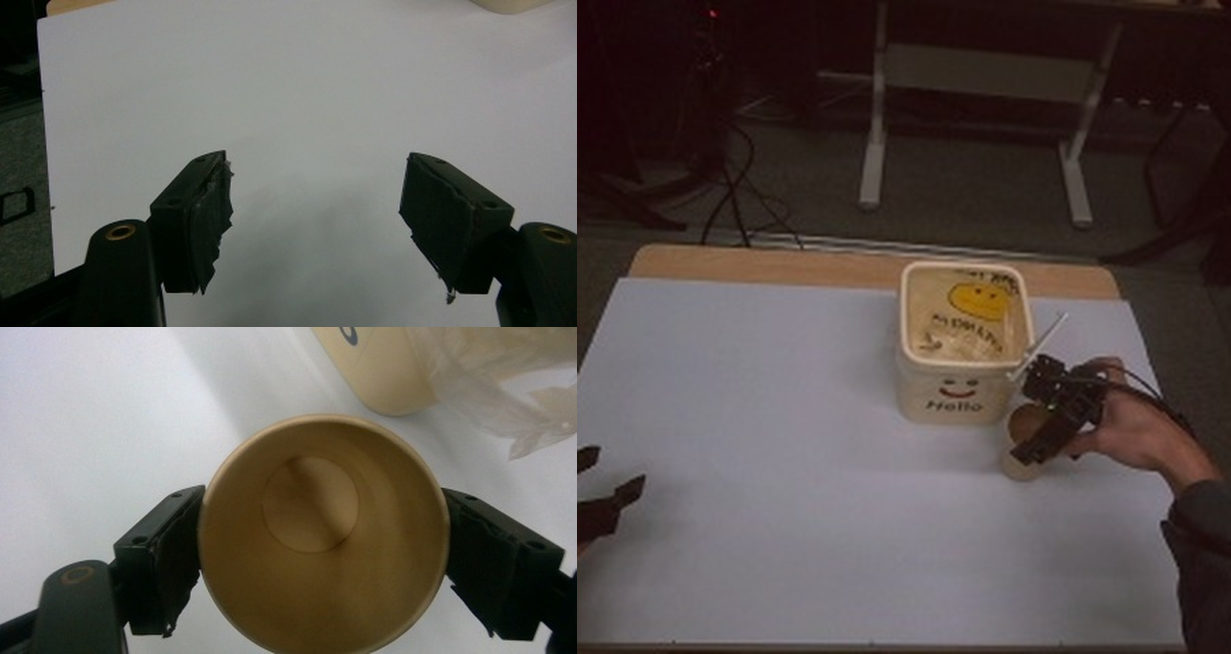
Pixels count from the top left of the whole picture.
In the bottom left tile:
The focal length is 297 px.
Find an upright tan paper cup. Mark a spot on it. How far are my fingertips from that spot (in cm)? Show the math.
Where the fingertips would meet: at (311, 507), depth ≈ 11.2 cm
Upright tan paper cup: at (324, 532), depth ≈ 15.8 cm
Ahead = object depth − fingertip depth = 15.8 − 11.2 = 4.6 cm
Right of the fingertips ≈ 1.1 cm
Down from the fingertips ≈ 1.6 cm
Straight-line distance = √(ahead² + right² + down²) = √(4.6² + 1.1² + 1.6²) = 5.0 cm
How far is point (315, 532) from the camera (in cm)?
15.9
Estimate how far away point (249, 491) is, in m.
0.12
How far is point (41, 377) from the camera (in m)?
0.17
